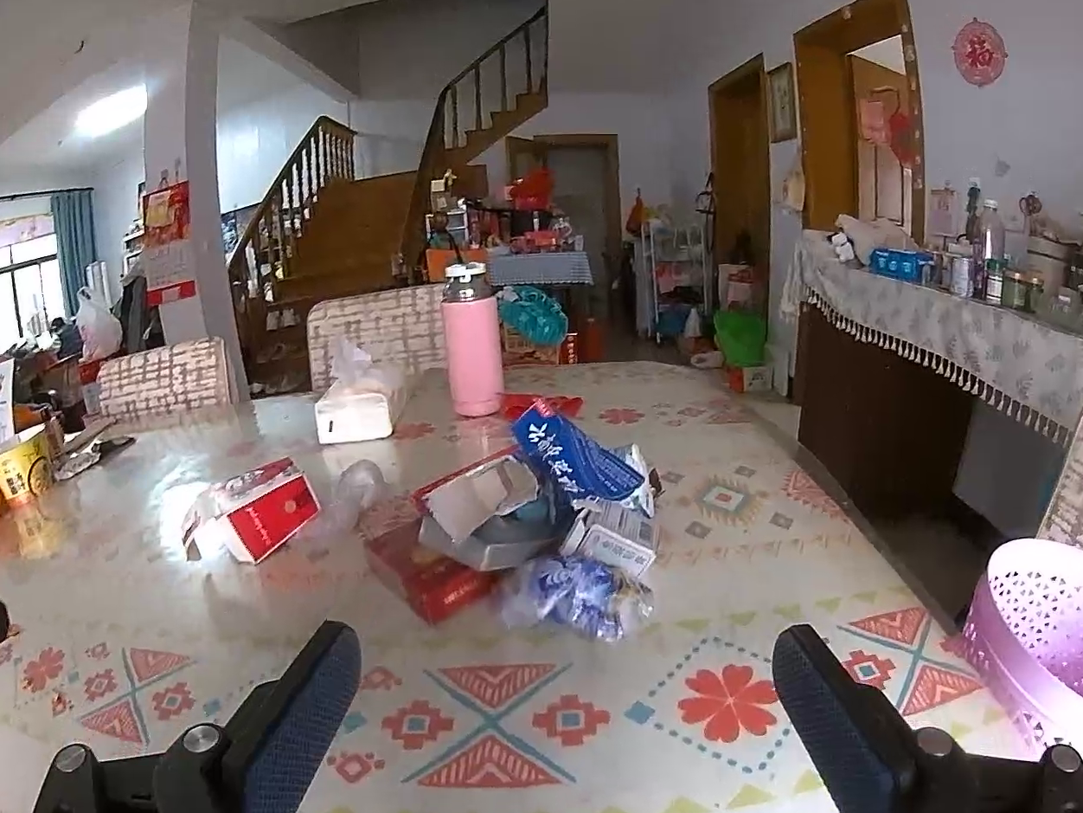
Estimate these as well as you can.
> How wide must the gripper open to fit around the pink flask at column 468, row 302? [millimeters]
65 mm
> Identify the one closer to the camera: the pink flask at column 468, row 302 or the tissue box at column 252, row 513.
The tissue box
